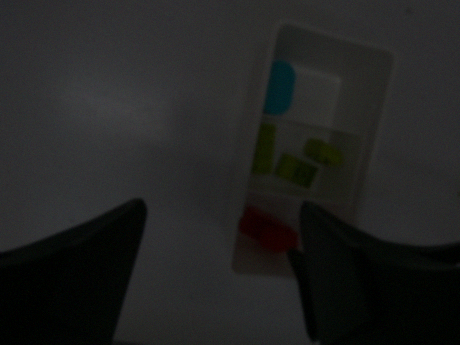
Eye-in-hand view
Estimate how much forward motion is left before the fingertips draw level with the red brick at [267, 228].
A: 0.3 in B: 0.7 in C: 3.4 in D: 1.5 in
C
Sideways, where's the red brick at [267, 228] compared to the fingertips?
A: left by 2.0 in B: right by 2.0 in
B
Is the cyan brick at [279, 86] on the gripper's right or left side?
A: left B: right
B
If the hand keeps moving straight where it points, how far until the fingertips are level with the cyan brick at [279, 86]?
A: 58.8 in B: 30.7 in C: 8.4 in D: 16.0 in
C
